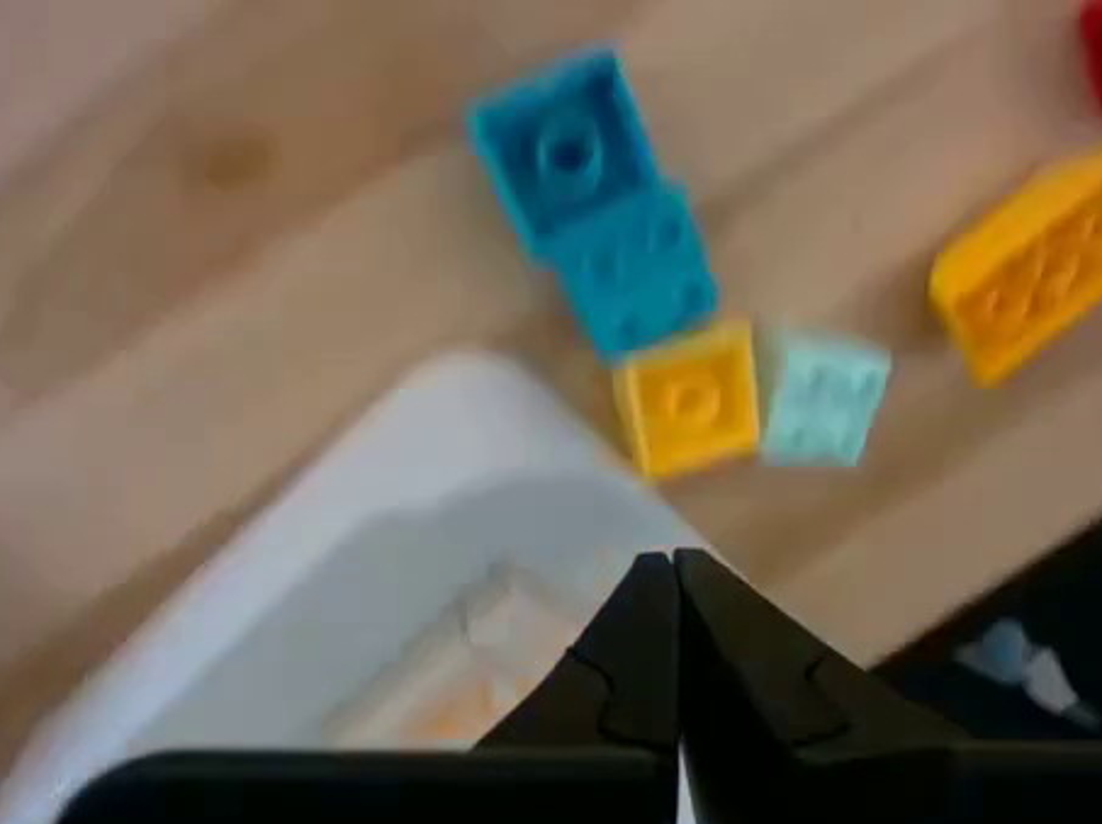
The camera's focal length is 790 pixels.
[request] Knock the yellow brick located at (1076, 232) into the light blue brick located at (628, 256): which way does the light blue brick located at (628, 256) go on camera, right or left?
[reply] Left
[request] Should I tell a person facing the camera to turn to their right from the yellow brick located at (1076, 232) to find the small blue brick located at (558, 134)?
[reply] Yes
